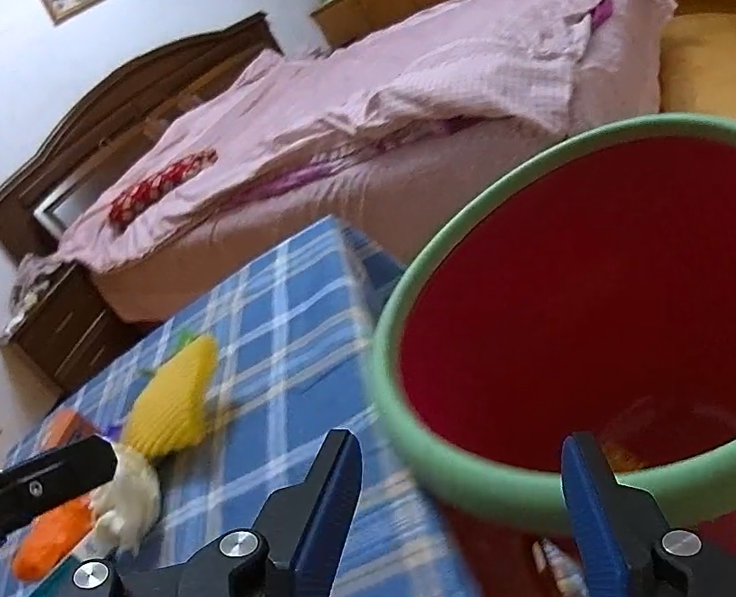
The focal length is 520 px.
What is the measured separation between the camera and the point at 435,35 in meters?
1.437

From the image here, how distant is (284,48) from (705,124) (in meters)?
3.459

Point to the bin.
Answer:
(453,432)

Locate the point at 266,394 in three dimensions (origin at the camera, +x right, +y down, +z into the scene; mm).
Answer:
(-67, 61, 334)

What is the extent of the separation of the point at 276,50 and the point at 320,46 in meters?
0.518

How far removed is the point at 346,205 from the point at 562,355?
2.282ft

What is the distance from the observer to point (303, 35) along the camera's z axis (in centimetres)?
335.9

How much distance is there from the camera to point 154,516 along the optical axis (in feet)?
0.948

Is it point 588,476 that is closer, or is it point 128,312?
point 588,476

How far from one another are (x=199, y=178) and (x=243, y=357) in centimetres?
123.8

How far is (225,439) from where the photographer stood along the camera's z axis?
31.8cm

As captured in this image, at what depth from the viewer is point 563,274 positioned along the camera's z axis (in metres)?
0.332

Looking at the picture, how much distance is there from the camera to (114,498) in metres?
0.282

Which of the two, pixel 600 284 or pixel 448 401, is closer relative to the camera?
pixel 448 401

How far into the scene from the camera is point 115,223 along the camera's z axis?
1.774 meters

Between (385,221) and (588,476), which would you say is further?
(385,221)

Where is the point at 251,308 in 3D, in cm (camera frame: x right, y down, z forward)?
(-10.2, 0.8, 44.9)

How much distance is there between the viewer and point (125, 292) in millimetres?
1765
